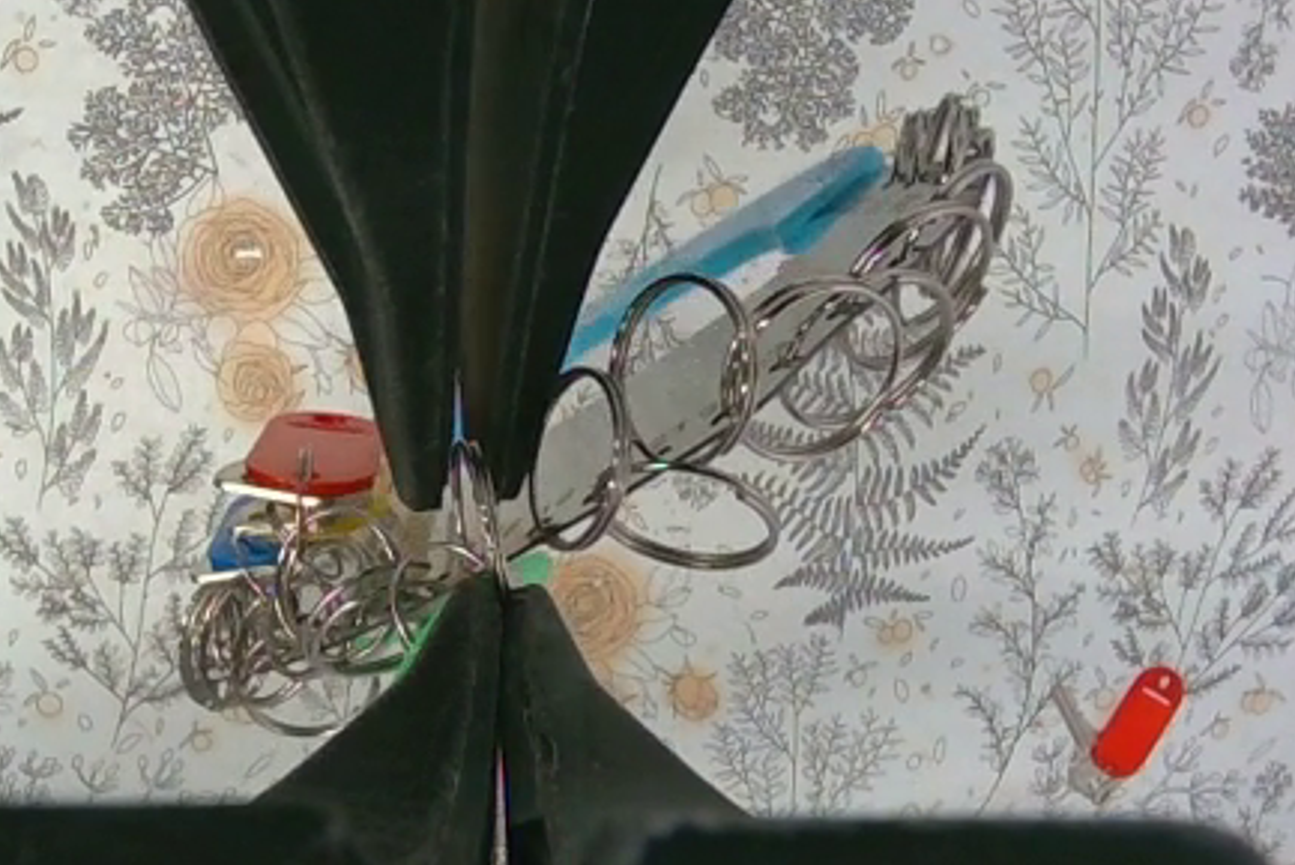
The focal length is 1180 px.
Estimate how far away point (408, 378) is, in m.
0.134
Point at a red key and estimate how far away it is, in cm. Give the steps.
Location: (1152, 698)
Endpoints: (1107, 773), (1170, 671)
Apparent size = sqrt((1170 - 1107)^2 + (773 - 671)^2) = 120 px
Real size ≈ 4.8 cm
Depth = focal length * real size / apparent size = 1180 * 4.8 / 120 = 47.2 cm
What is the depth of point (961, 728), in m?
0.460
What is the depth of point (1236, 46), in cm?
41.2
